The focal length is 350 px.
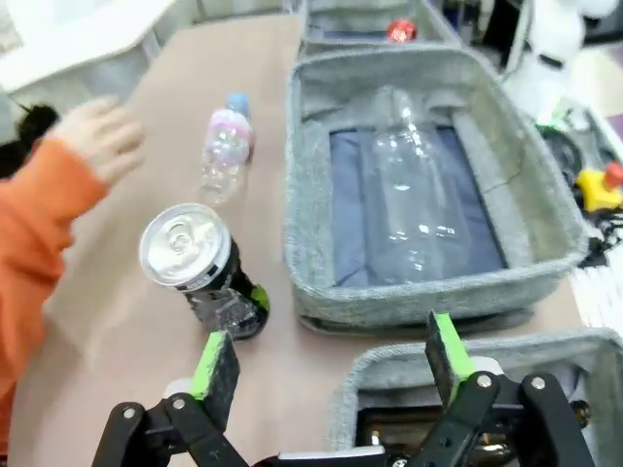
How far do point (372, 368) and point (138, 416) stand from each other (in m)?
0.148

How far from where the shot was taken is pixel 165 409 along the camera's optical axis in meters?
0.094

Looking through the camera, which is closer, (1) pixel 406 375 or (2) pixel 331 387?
(1) pixel 406 375

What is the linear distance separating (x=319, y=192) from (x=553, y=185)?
22.3 centimetres

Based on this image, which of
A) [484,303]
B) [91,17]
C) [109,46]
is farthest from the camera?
[91,17]

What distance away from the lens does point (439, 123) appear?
16.25 inches

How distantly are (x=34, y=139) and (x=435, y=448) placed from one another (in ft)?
7.132

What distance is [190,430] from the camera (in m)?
0.083

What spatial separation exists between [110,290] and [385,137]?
0.343 meters

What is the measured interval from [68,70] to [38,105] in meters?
1.132

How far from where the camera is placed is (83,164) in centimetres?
25.1

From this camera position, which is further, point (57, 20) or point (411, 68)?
point (57, 20)

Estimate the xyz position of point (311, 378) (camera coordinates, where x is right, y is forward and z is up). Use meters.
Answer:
(0.000, 0.268, -0.112)

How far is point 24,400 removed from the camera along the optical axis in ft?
0.820

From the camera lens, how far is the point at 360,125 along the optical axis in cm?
41.7

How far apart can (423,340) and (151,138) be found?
43.6 centimetres

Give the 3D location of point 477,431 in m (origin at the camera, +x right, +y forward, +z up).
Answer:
(0.043, 0.075, -0.050)

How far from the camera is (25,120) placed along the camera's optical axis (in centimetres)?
138.9

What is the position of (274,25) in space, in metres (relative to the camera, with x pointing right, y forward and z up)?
(-0.080, 0.655, 0.453)

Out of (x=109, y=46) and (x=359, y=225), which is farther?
(x=109, y=46)

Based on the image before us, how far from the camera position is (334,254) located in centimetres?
32.0

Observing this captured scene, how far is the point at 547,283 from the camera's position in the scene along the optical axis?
0.210 m

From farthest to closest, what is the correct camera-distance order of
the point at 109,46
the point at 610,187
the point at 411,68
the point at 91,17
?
the point at 91,17, the point at 109,46, the point at 610,187, the point at 411,68
